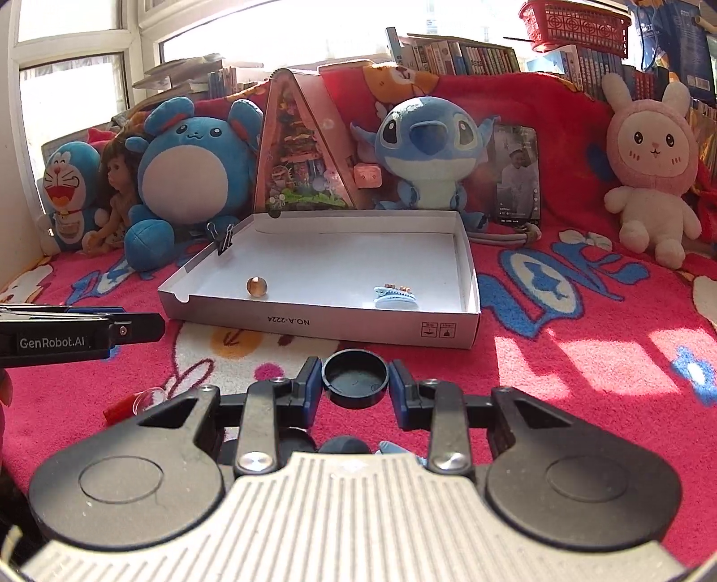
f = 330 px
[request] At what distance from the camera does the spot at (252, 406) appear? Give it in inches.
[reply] 3.1in, roughly.
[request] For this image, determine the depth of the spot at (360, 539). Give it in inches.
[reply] Somewhere near 1.5in.
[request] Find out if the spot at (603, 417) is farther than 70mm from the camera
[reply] Yes
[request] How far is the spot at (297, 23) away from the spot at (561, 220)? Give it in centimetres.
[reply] The distance is about 72.9cm.
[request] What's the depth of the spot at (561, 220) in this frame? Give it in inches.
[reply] It's 17.6in away.
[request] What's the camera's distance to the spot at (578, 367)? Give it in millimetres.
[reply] The depth is 214mm.
